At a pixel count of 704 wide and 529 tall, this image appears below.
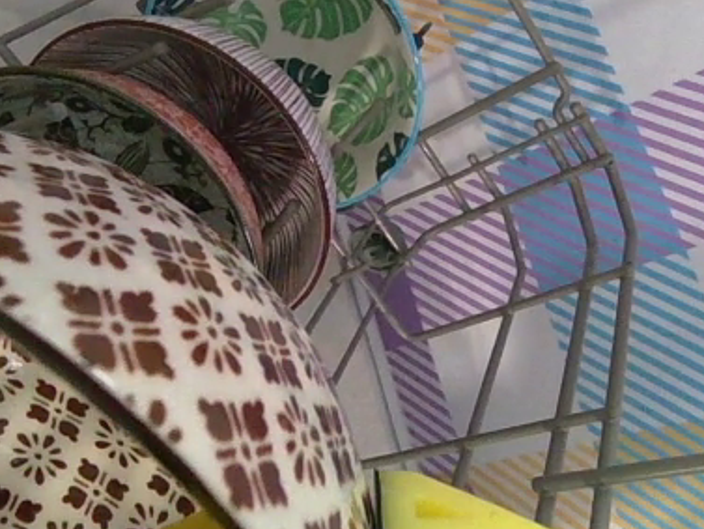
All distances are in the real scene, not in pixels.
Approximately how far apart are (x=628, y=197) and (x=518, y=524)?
374 millimetres

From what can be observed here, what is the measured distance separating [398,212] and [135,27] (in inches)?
13.00

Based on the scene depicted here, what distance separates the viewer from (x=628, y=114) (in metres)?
0.415

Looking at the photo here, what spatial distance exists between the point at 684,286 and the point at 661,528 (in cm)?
13.5

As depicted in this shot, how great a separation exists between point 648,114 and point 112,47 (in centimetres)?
31.4

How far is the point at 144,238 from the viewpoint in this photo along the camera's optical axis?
0.064 meters

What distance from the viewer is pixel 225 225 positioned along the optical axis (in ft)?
0.635

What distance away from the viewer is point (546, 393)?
451 mm

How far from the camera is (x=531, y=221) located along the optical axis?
45.3 centimetres

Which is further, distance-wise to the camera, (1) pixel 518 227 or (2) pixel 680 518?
(1) pixel 518 227

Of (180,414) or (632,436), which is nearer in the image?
(180,414)

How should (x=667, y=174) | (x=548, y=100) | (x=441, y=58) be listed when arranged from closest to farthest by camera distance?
(x=667, y=174) < (x=548, y=100) < (x=441, y=58)

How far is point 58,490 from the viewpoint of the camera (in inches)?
5.24

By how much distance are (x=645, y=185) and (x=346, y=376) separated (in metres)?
0.198

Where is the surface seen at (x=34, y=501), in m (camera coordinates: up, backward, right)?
(-0.043, -0.133, -0.057)

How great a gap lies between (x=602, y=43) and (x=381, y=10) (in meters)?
0.207

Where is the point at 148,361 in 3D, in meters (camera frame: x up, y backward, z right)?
(-0.007, -0.052, -0.014)

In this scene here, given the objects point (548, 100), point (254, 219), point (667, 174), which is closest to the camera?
point (254, 219)

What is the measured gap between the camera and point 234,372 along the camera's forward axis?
60 mm

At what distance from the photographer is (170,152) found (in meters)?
0.182

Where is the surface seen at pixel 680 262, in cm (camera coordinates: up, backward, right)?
(0.1, -40.2, 17.9)

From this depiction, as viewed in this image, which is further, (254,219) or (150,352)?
(254,219)

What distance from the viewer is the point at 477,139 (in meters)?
0.473
